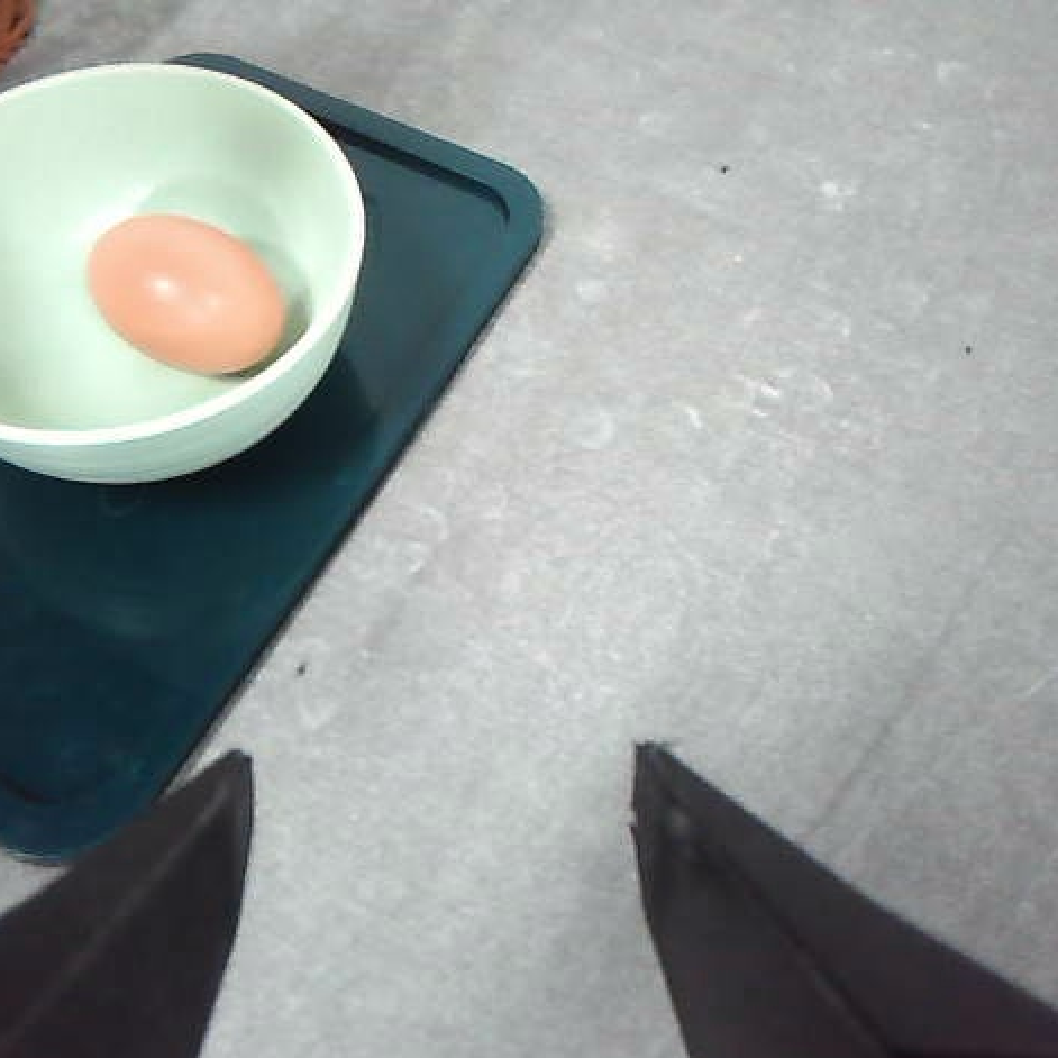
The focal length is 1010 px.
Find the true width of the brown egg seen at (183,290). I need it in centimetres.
4.0 cm
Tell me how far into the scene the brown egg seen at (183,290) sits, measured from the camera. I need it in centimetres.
28.1 cm
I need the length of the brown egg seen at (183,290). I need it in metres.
0.059 m
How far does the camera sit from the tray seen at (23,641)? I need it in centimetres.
27.6 cm
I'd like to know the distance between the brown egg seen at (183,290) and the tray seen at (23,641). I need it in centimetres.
10.5 cm
